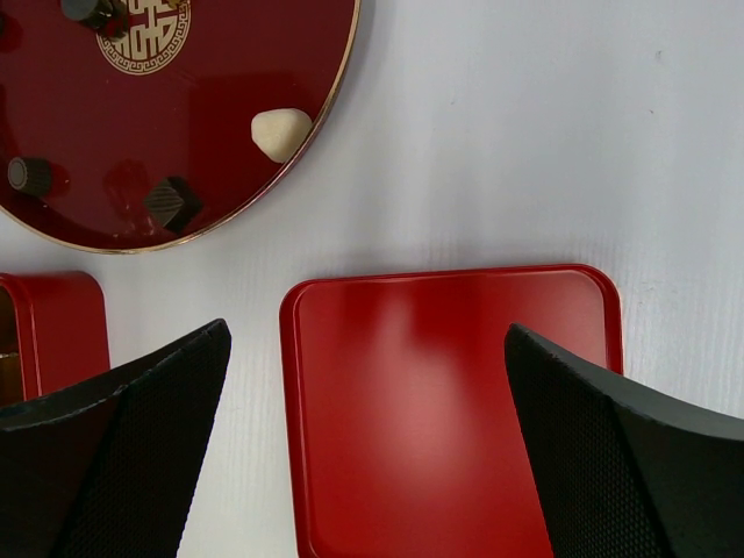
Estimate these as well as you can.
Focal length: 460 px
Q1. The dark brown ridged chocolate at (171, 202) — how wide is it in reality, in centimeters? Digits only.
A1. 2.8

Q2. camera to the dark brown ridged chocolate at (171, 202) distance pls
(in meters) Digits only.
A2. 0.270

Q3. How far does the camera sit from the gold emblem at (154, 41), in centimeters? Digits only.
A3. 28.6

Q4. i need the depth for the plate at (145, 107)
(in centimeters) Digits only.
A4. 28.9

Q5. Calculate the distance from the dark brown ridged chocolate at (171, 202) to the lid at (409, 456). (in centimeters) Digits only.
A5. 20.5

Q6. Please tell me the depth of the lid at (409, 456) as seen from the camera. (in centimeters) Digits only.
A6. 26.3

